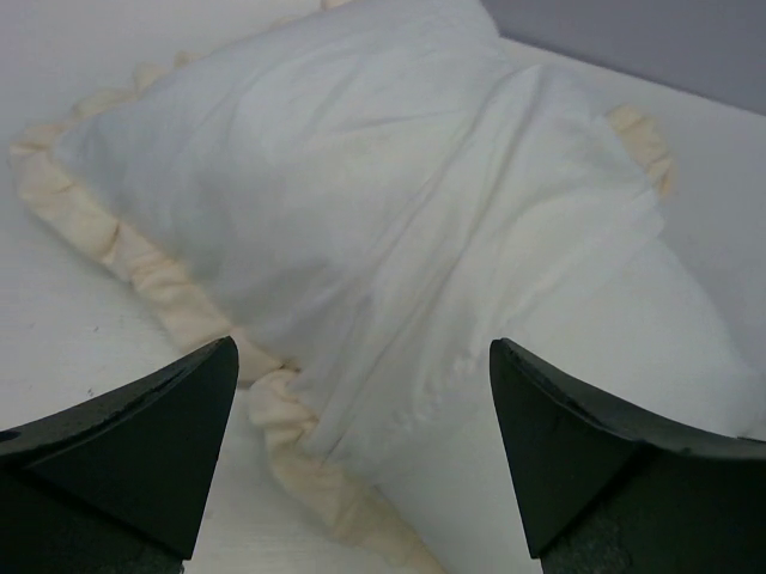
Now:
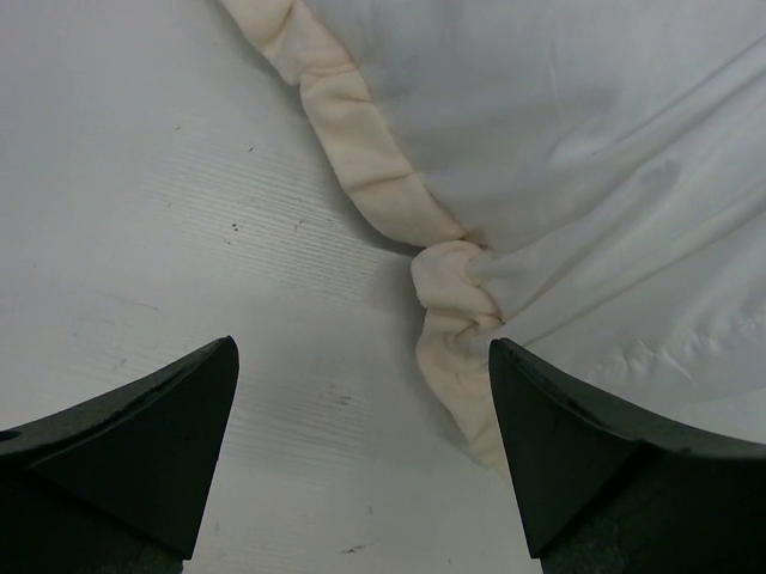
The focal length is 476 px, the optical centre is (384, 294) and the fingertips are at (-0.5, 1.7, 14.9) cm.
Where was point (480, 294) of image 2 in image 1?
[298, 406]
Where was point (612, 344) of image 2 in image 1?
[387, 418]
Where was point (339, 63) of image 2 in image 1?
[160, 261]
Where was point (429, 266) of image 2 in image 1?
[257, 396]
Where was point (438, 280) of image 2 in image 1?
[265, 405]
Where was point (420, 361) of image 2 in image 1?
[275, 471]
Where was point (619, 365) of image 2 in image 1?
[397, 429]
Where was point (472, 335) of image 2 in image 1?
[304, 440]
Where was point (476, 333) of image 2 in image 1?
[306, 438]
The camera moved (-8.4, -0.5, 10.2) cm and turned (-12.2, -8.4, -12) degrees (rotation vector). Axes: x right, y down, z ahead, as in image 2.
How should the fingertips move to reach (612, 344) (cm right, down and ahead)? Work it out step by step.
Same point in image 1: (387, 418)
Lens distortion: small
Corrected for the turn = (387, 418) rotated by (12.2, 8.4, 12) degrees = (441, 320)
Parallax in x = 441 - 612 = -171 px
Pixels from centre = 441 - 384 = 57 px
Depth = (focal length · move right - pixels from centre · move ahead) / parallax = (476 · (-8.4) - 57 · 10.2) / (-171) = (-3998.4 - 581.4) / (-171) = -4579.8 / (-171) = 26.8 cm
Right of the camera = (x - centre x) · depth / focal length = (612 - 384) · 26.8 / 476 = 12.8 cm
Down from the camera = (y - centre y) · depth / focal length = (344 - 294) · 26.8 / 476 = 2.8 cm
From the fingertips = (right, down, depth) - fingertips = (12.8, 2.8, 26.8) - (-0.5, 1.7, 14.9) = (13.3, 1.1, 11.9) cm
If I closed now, would that point be between the fingertips? no
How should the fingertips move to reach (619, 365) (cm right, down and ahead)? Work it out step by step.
Same point in image 1: (397, 429)
Lens distortion: small
Corrected for the turn = (397, 429) rotated by (12.2, 8.4, 12) degrees = (448, 333)
Parallax in x = 448 - 619 = -171 px
Pixels from centre = 448 - 384 = 64 px
Depth = (focal length · move right - pixels from centre · move ahead) / parallax = (476 · (-8.4) - 64 · 10.2) / (-171) = (-3998.4 - 652.8) / (-171) = -4651.2 / (-171) = 27.2 cm
Right of the camera = (x - centre x) · depth / focal length = (619 - 384) · 27.2 / 476 = 13.4 cm
Down from the camera = (y - centre y) · depth / focal length = (365 - 294) · 27.2 / 476 = 4.1 cm
From the fingertips = (right, down, depth) - fingertips = (13.4, 4.1, 27.2) - (-0.5, 1.7, 14.9) = (13.9, 2.4, 12.3) cm
If I closed now, would that point be between the fingertips? no
